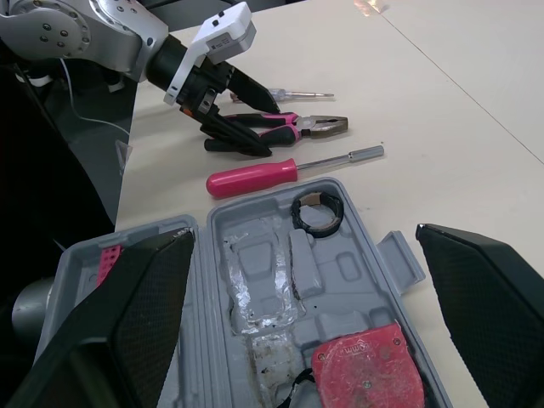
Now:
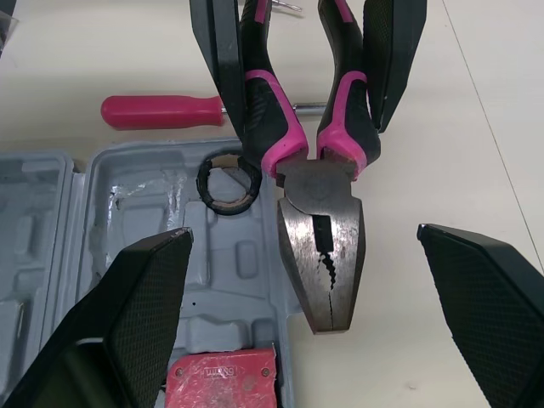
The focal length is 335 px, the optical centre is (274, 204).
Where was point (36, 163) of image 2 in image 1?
[166, 229]
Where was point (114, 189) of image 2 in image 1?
[226, 238]
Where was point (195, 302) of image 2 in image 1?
[315, 305]
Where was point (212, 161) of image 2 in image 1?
[300, 201]
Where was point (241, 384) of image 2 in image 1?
[379, 354]
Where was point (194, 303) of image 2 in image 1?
[315, 306]
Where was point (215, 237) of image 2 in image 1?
[317, 254]
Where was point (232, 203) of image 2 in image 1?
[325, 225]
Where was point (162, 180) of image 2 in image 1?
[262, 225]
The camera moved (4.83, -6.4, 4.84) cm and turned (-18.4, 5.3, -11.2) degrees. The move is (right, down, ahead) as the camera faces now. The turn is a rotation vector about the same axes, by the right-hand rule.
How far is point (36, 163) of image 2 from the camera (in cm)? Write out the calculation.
In image 1: (166, 229)
Lens distortion: small
Without the rotation = (166, 229) rotated by (18.4, -5.3, 11.2) degrees = (133, 92)
Disparity in x = 133 - 36 = 97 px
Pixels from centre = 133 - 274 = -141 px
Depth = (focal length * move right - pixels from centre * move ahead) / disparity = (335 * 4.83 - (-141) * 4.84) / 97 = (1618.05 - (-682.44)) / 97 = 2300.49 / 97 = 23.7 cm
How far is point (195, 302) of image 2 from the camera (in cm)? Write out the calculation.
In image 1: (315, 305)
Lens distortion: small
Without the rotation = (315, 305) rotated by (18.4, -5.3, 11.2) degrees = (274, 198)
Disparity in y = 198 - 302 = -104 px
Pixels from centre = 198 - 204 = -6 px
Depth = (focal length * move down - pixels from centre * move ahead) / disparity = (335 * (-6.4) - (-6) * 4.84) / (-104) = (-2144 - (-29.04)) / (-104) = -2114.96 / (-104) = 20.3 cm
